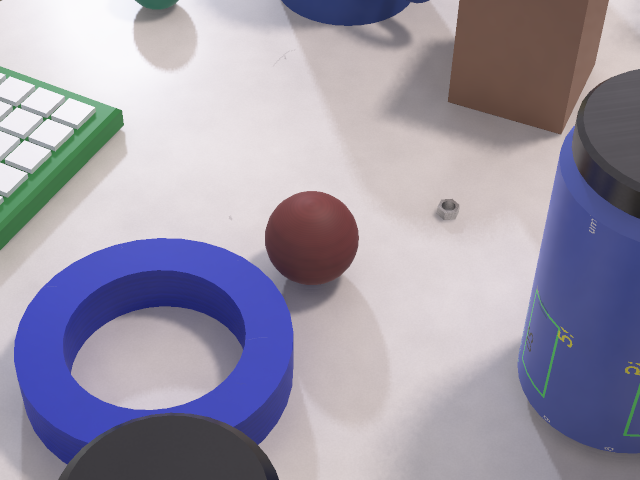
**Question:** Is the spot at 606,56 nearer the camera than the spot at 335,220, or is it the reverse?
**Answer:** spot at 335,220

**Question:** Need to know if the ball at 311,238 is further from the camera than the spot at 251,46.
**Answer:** no

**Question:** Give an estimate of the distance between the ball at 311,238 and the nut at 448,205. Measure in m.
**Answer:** 0.095

